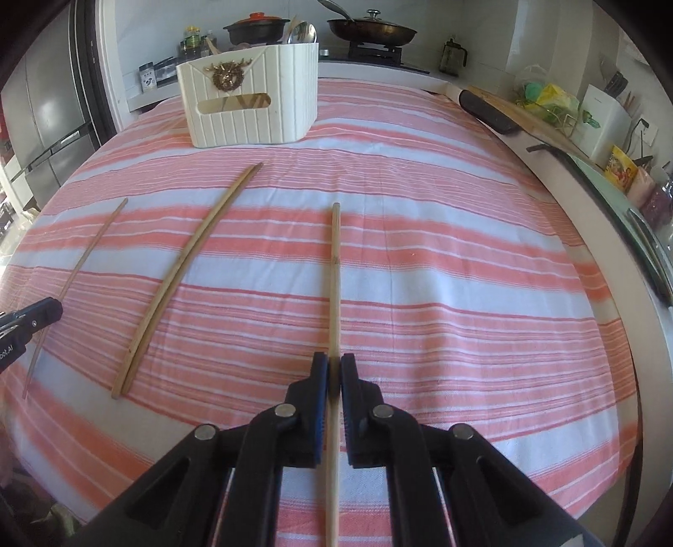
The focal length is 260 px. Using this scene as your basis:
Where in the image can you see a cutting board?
[525,122]

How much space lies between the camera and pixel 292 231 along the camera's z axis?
0.18 m

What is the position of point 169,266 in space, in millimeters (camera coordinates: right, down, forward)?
(-116, -17, 158)

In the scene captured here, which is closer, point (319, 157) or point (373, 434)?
point (373, 434)

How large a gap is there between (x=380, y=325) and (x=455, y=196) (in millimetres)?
164

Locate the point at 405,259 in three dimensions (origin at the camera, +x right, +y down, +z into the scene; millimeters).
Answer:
(50, -21, 170)

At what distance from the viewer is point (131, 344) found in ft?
0.39

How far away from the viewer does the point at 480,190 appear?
0.23 metres

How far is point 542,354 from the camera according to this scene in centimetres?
13.0

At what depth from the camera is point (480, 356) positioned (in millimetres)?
132

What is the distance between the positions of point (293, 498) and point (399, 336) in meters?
0.10

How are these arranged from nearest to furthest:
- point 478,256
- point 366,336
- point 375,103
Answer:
point 366,336, point 478,256, point 375,103

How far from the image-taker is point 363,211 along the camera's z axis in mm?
197

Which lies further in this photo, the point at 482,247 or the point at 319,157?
the point at 319,157

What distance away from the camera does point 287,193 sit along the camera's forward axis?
206 mm

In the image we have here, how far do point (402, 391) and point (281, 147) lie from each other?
269 mm

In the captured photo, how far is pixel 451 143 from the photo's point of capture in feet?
0.99

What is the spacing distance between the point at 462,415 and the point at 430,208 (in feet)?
0.54
